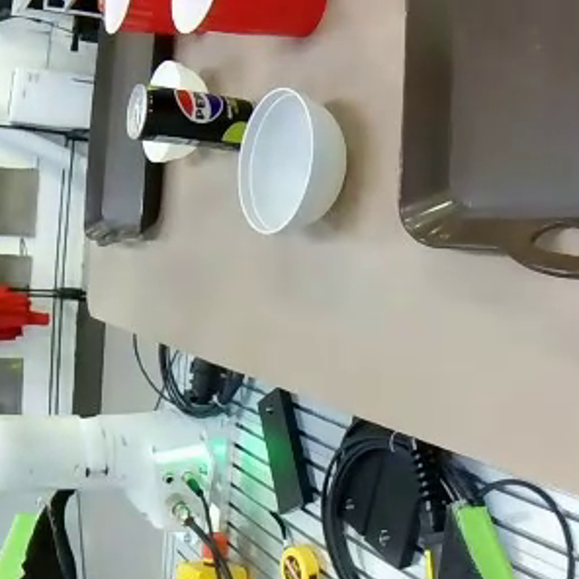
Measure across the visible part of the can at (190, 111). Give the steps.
Real span ≈ 4.5 cm
Edges: (187, 141), (192, 92)
Apparent span = √((192 - 187)² + (141 - 92)²) = 49 px
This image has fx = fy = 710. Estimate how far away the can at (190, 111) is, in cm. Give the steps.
Depth = focal length × real span / apparent span = 710 × 4.5 / 49 = 65.2 cm
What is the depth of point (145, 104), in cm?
60.1
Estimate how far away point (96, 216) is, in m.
1.096
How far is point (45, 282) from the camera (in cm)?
409.5
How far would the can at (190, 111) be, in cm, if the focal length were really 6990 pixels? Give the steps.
Depth = focal length × real span / apparent span = 6990 × 4.5 / 49 = 641.9 cm
